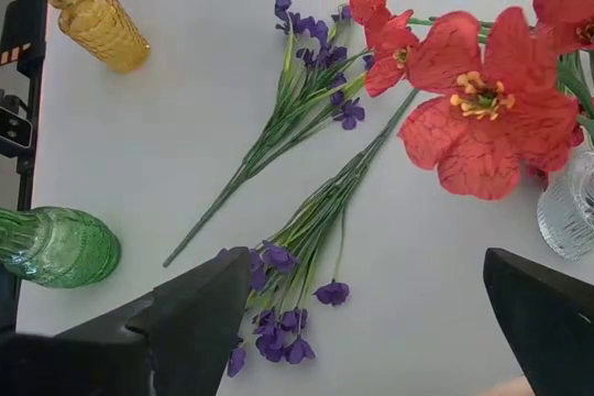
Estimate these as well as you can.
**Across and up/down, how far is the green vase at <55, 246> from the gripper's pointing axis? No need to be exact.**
Move the gripper 0.25m left and 0.09m down.

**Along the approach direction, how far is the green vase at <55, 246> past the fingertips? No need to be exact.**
About 0.17m.

